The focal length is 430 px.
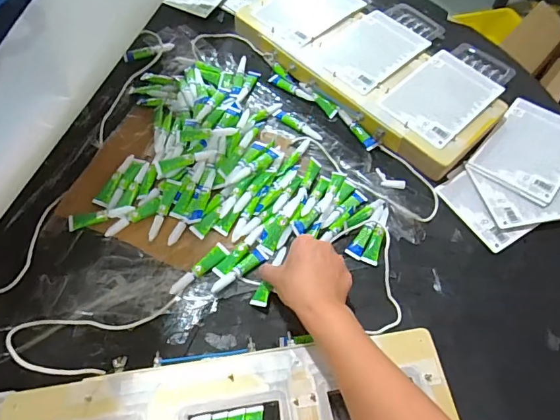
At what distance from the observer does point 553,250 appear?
55.7cm

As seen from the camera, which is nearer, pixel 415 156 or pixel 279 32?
pixel 415 156

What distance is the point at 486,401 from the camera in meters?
0.457

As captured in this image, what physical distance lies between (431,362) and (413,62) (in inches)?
17.62

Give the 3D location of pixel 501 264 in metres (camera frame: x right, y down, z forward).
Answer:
(0.278, 0.068, 0.547)

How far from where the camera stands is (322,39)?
68.8cm

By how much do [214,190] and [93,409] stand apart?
0.907ft

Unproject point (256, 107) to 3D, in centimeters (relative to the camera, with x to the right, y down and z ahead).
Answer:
(-3.5, -15.4, 65.4)

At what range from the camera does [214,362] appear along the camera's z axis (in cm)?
43.7

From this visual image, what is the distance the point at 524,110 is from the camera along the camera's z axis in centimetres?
66.3

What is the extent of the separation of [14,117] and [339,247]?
1.254ft

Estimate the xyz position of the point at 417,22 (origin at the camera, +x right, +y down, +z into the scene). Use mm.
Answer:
(247, -337, 780)

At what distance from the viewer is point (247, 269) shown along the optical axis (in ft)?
1.689

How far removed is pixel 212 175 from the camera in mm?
567

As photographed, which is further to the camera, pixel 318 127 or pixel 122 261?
pixel 318 127

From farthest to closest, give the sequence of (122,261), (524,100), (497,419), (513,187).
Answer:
(524,100)
(513,187)
(122,261)
(497,419)

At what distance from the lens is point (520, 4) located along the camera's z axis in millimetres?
2045

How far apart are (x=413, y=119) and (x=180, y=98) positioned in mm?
338

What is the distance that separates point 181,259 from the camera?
0.521m

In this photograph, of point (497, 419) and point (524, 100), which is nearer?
point (497, 419)

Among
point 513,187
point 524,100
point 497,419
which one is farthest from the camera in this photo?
point 524,100

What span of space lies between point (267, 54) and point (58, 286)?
45.9cm

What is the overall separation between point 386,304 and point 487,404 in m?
0.141
